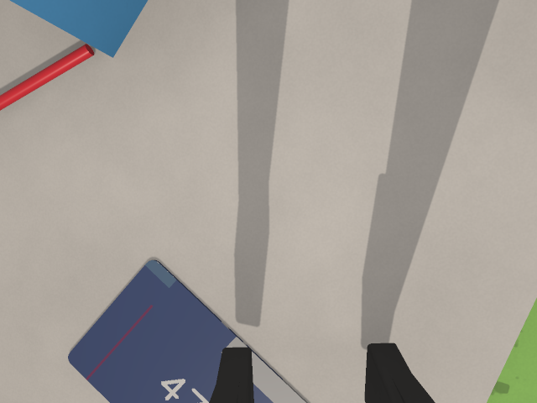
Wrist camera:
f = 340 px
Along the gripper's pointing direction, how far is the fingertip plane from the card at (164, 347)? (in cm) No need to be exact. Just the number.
2
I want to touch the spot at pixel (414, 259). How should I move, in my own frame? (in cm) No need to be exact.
right: 3, up: 3, forward: 1
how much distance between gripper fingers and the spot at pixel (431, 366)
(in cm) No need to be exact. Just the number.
4
